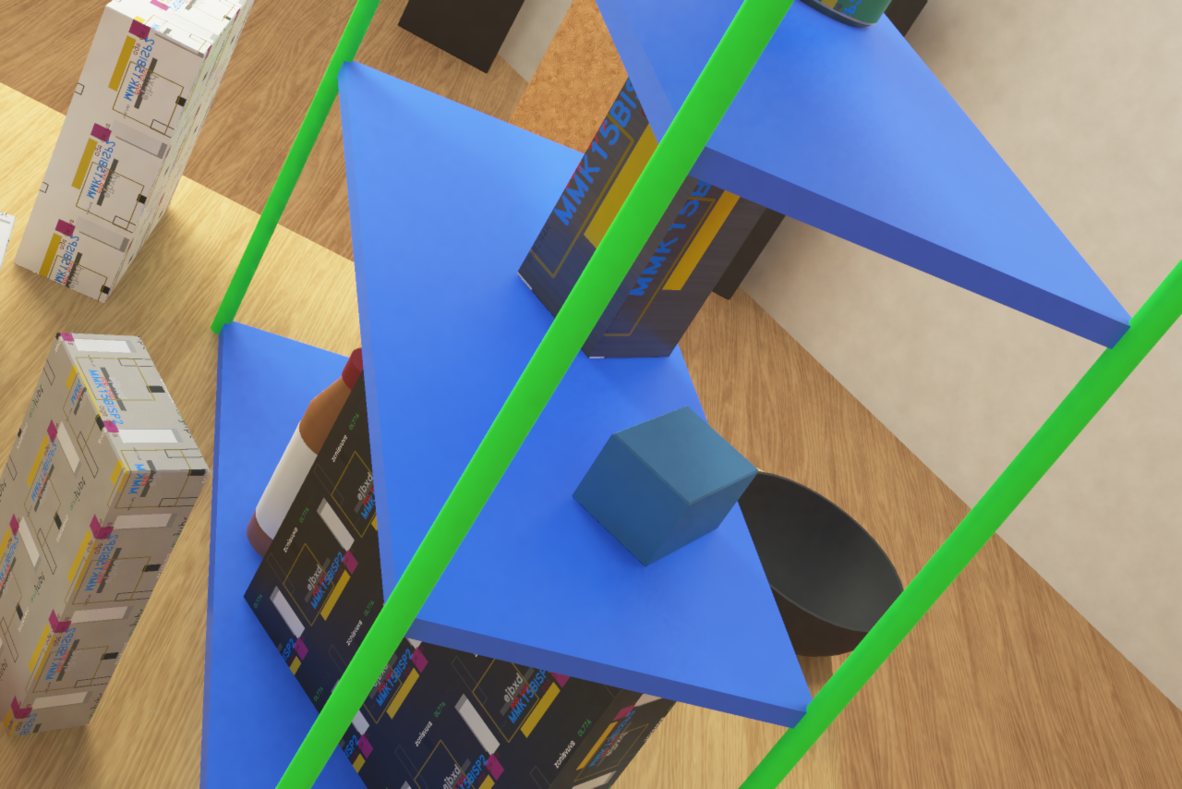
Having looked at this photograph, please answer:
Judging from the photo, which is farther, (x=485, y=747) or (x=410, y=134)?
(x=410, y=134)

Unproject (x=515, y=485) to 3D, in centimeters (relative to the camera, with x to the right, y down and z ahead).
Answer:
(-3.3, 3.9, 63.8)

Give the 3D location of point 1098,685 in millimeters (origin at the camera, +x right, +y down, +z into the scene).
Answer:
(1090, 626, 3159)

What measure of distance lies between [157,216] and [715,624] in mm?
602

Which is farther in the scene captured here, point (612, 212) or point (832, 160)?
point (612, 212)

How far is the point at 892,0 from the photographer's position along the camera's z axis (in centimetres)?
340.4

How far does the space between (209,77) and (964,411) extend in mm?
2818

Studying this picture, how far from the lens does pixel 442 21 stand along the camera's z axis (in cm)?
413.7

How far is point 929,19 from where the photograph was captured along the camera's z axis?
11.471 ft

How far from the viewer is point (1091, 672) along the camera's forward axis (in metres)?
3.193

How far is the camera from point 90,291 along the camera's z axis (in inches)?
38.06

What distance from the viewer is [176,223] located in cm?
109.2

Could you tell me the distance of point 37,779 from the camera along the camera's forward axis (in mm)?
671

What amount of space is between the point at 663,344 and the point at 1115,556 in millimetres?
2805

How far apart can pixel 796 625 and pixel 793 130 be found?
54.5 cm

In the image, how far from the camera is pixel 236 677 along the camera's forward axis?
2.501 ft

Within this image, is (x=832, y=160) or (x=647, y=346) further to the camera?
(x=647, y=346)
